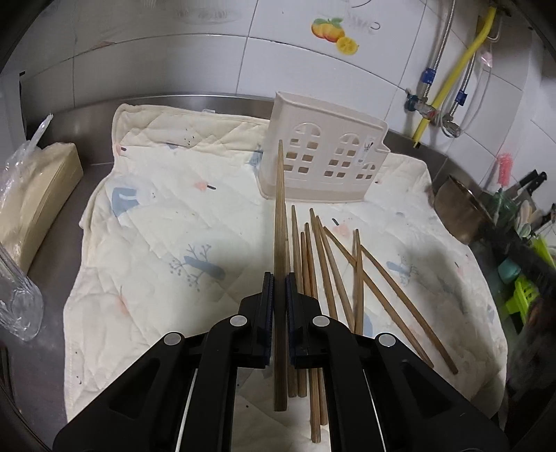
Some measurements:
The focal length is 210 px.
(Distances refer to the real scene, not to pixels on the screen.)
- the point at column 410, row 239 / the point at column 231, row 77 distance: 40.8 centimetres.
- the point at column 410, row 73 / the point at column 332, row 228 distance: 40.3 centimetres.
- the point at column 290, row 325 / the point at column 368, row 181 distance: 31.3 centimetres.
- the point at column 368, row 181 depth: 33.4 centimetres.
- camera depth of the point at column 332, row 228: 29.1 centimetres.
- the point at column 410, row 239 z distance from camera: 32.1 centimetres.
